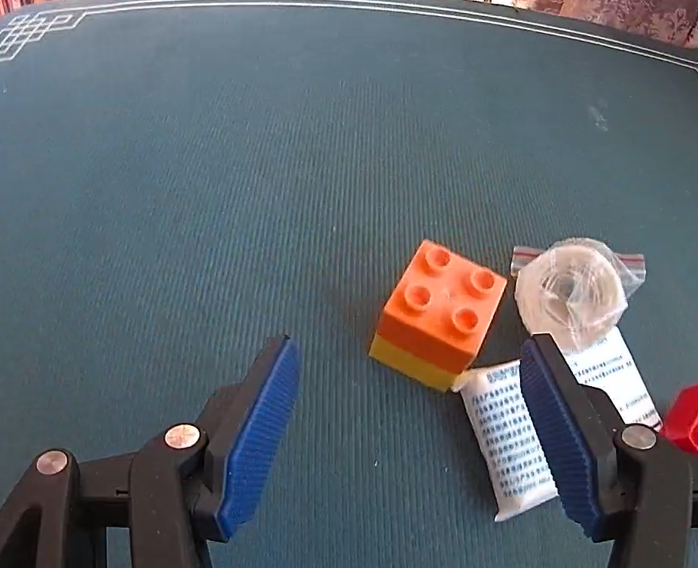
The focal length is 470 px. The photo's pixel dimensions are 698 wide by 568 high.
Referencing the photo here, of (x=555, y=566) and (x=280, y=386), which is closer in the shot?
(x=280, y=386)

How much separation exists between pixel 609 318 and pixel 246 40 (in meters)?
0.264

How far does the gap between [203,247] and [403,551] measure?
0.140 metres

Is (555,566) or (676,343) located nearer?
(555,566)

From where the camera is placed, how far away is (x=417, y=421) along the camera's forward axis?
0.536ft

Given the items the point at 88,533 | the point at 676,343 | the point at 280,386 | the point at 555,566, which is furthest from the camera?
the point at 676,343

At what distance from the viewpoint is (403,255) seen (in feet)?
0.652

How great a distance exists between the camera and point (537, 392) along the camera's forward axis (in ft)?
0.338

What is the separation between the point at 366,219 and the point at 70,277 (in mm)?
135

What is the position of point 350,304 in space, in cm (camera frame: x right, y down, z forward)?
(0.0, 0.8, 18.5)

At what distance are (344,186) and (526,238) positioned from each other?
8.9 cm

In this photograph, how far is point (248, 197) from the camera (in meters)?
0.207

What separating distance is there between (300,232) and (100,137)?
0.418ft

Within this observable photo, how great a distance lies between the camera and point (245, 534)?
5.47 inches

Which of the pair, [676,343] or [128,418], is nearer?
[128,418]

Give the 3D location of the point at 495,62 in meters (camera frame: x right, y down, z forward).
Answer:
(0.098, -0.149, 0.282)

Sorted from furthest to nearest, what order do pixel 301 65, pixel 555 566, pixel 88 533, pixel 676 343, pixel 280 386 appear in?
pixel 301 65, pixel 676 343, pixel 555 566, pixel 280 386, pixel 88 533

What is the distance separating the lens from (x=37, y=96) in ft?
0.764

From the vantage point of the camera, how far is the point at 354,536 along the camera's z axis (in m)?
0.142

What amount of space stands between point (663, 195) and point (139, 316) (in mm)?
284

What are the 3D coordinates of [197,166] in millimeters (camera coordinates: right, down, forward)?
(-74, -54, 214)

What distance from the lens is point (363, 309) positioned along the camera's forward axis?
0.184 meters

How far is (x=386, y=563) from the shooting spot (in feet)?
0.449
